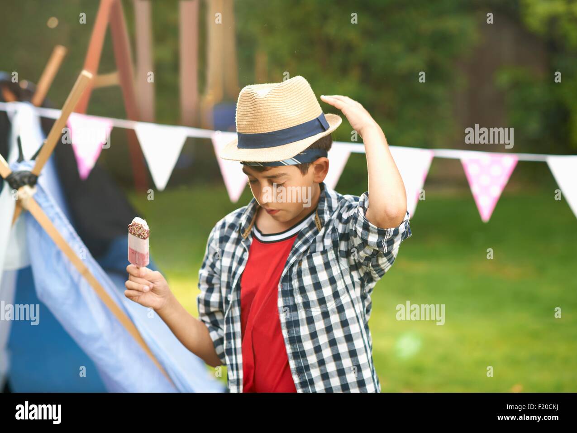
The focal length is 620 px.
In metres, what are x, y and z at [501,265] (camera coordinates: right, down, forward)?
(2.50, 0.58, 7.26)

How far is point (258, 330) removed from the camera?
1898mm

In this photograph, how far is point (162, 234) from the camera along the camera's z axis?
8511 millimetres

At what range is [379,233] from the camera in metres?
1.70

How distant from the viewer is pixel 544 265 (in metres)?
7.18

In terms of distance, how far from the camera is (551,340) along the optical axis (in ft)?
16.3

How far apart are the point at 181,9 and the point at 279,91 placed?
6.09 meters

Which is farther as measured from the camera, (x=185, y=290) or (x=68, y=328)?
(x=185, y=290)

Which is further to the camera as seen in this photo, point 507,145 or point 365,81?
point 507,145

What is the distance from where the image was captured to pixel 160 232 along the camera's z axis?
8.64 meters

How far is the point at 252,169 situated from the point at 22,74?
9.87 meters

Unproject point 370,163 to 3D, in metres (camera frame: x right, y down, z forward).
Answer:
(0.23, -0.15, 1.72)

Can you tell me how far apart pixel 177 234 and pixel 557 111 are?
6.66 m

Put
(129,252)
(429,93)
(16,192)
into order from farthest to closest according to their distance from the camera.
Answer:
(429,93) > (16,192) > (129,252)

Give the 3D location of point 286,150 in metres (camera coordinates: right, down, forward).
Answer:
(-0.01, -0.19, 1.81)

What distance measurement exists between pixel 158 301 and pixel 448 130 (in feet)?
21.9

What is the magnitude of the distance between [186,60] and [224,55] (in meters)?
1.06

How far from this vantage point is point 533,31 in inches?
432

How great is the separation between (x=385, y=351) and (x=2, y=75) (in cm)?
326

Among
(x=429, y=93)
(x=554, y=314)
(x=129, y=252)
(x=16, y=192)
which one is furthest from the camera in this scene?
(x=429, y=93)

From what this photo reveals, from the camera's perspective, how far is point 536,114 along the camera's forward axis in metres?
10.2

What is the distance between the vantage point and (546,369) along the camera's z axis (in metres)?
4.38
